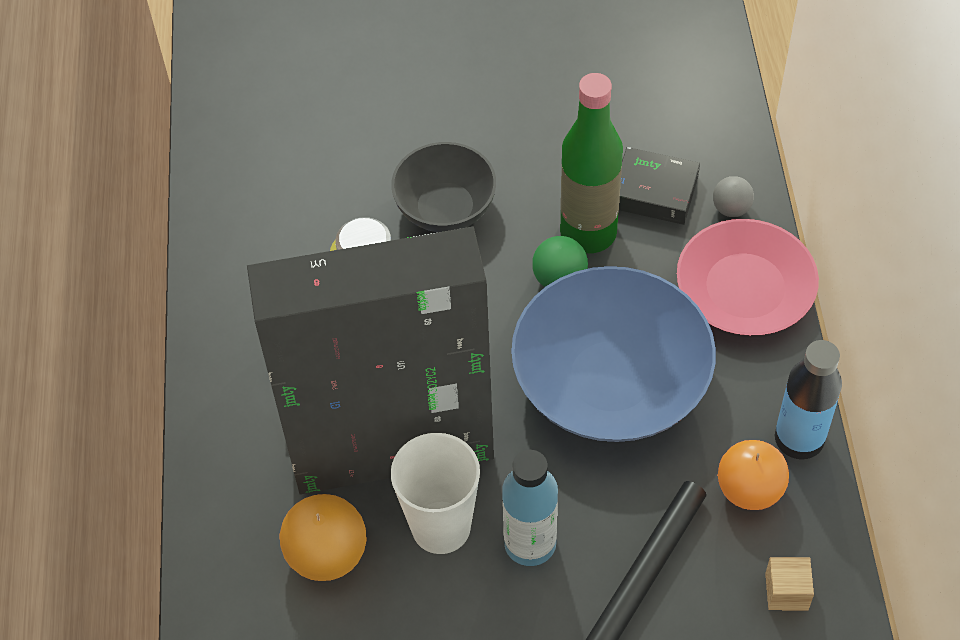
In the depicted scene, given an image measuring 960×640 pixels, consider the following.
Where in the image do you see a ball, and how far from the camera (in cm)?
(733,196), 171.7 cm

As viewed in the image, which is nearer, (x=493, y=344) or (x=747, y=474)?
(x=747, y=474)

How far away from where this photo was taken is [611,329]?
5.484ft

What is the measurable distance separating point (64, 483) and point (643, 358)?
24.22 inches

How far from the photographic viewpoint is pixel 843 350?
8.389 ft

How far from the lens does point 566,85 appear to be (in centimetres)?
185.6

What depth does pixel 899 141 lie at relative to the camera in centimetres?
215.8

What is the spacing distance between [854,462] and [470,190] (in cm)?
102.0

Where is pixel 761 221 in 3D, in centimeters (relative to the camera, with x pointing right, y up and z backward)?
(29.2, 10.2, -172.0)

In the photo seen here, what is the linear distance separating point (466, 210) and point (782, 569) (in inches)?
20.46

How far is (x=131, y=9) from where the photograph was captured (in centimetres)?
238.9

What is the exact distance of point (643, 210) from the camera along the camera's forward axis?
1746 millimetres

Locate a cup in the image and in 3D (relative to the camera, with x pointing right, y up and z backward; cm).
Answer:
[437, 485], at (-4.0, -15.5, -155.2)

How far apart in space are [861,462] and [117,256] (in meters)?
1.147

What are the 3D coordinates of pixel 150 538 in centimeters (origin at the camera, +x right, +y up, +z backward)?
(-43.4, -28.8, -218.3)

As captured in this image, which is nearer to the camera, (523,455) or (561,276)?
(523,455)

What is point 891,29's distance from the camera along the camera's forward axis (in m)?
2.150

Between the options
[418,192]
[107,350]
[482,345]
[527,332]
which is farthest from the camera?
[107,350]

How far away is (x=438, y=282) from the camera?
1344mm
